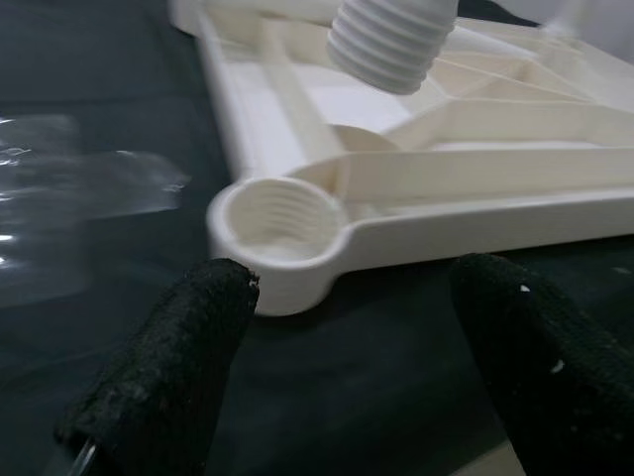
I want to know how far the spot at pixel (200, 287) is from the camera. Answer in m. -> 0.077
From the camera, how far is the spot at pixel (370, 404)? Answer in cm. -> 16.6
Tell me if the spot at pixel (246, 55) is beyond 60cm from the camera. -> No
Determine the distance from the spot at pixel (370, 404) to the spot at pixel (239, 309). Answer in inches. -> 4.0
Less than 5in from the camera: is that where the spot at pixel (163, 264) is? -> No
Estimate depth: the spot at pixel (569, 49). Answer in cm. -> 50.7
